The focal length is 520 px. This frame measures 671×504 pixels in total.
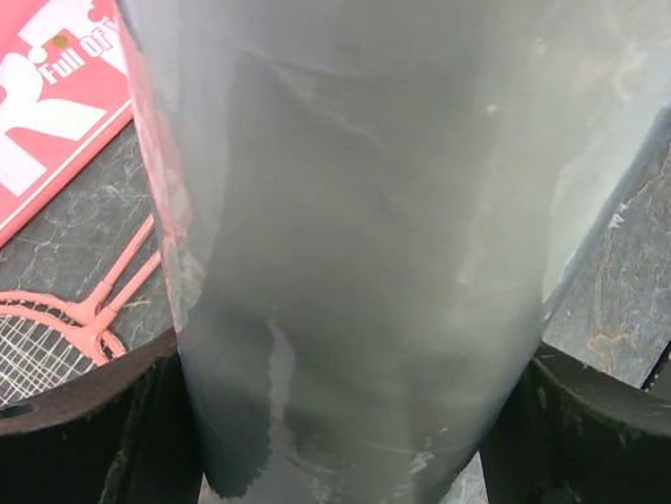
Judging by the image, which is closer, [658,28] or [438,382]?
[658,28]

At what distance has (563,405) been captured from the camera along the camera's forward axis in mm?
82

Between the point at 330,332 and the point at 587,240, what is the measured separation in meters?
0.04

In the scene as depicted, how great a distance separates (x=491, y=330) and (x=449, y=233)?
0.073ft

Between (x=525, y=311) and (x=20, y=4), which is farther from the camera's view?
(x=20, y=4)

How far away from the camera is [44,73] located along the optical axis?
1.267 feet

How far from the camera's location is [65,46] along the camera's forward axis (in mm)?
392

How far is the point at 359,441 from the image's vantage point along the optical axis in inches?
3.48

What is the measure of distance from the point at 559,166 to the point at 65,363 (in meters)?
0.34

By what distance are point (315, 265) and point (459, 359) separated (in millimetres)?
29

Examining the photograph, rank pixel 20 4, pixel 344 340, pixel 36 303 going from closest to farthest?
pixel 344 340, pixel 36 303, pixel 20 4

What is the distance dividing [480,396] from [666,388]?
1.005 ft

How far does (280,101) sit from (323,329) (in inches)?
1.28

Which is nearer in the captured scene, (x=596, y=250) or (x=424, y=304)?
(x=424, y=304)

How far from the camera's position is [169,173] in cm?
6.9

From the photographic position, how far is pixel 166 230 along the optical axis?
0.08 meters

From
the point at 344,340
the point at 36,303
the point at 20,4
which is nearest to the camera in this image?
the point at 344,340

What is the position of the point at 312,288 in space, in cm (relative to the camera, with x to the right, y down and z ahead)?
(-0.3, 0.5, 6.9)

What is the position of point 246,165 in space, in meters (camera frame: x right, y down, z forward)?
(-0.010, -0.010, 0.061)

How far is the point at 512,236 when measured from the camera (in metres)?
0.06

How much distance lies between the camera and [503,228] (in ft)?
0.21

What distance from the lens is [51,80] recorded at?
385 mm

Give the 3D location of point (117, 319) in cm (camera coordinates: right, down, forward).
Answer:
(-14.6, 4.5, 34.9)
